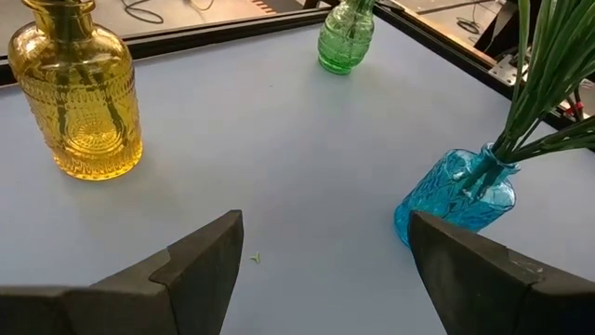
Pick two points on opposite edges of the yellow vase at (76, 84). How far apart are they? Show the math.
Physical span ≈ 7.0 cm
Edges: (30, 107), (132, 59)
Apparent span = sqrt((132 - 30)^2 + (107 - 59)^2) = 113 px
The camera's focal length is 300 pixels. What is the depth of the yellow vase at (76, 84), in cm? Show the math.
Depth = focal length * physical span / apparent span = 300 * 7.0 / 113 = 18.6 cm
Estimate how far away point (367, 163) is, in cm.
33.9
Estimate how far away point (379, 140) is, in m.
0.374
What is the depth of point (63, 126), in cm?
19.9
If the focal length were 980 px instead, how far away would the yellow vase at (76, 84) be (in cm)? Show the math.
Depth = focal length * physical span / apparent span = 980 * 7.0 / 113 = 60.7 cm
